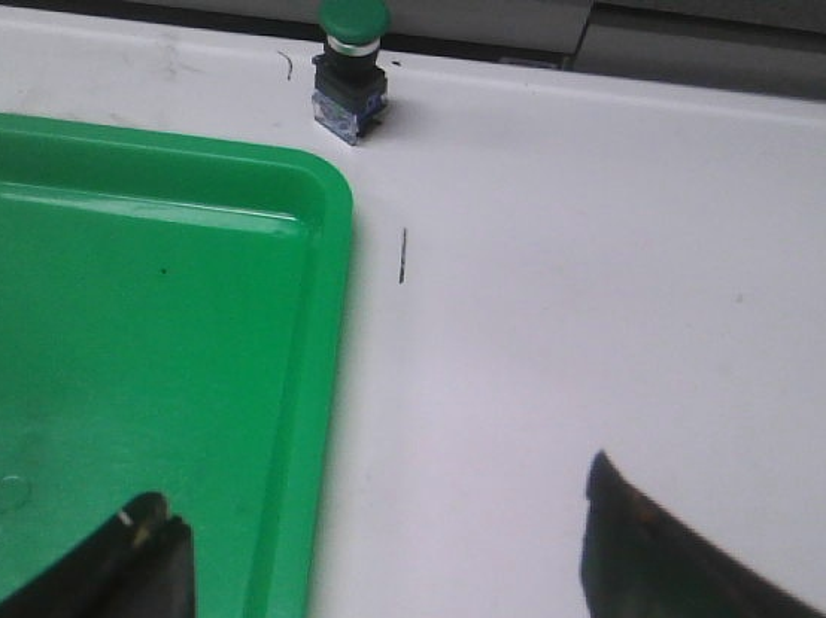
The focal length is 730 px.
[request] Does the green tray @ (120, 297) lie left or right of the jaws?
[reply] I'd say left.
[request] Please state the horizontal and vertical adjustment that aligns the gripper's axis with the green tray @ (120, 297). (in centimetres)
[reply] The gripper should go 13.0 cm left and 3.9 cm down.
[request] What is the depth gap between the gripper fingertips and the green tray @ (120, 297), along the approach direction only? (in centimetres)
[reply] 25.6 cm along the approach axis.
